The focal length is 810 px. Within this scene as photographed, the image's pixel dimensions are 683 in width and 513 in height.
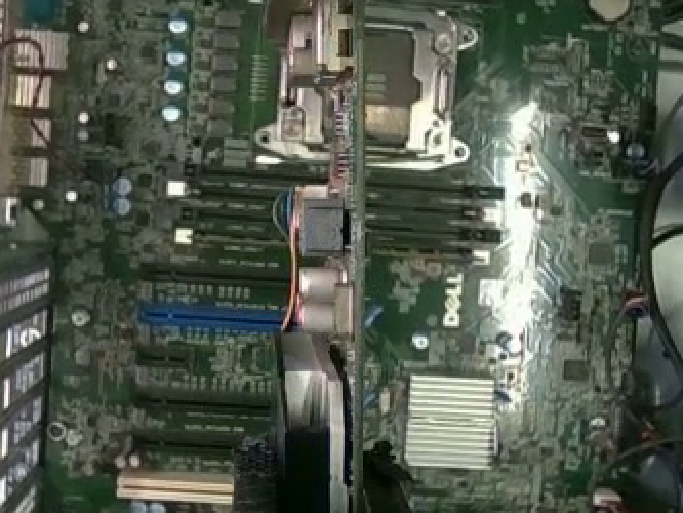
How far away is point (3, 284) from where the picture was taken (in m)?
0.298

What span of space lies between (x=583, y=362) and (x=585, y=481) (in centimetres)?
5.9

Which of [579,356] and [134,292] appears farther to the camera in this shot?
[579,356]

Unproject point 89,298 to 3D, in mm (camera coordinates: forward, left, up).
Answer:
(381, 121, -20)

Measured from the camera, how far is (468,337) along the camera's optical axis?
15.78 inches

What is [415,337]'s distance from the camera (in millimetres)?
398

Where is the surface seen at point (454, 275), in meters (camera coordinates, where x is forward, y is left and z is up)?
(0.398, -0.054, -0.009)

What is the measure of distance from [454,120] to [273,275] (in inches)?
4.52

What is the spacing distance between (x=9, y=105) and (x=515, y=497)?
0.996 feet

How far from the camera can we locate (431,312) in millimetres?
398

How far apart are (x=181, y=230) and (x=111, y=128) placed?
5.9cm

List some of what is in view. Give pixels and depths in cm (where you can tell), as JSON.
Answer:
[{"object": "CPU socket", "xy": [394, 85], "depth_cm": 38.7}, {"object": "motherboard", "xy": [548, 241], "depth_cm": 40.2}, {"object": "gpu", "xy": [323, 403]}]

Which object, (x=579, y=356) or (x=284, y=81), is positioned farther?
(x=579, y=356)

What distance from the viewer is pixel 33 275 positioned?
34.1cm

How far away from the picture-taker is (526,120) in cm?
39.7

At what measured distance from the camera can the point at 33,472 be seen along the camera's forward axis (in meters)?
0.370

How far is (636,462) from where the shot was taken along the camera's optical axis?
0.413 metres
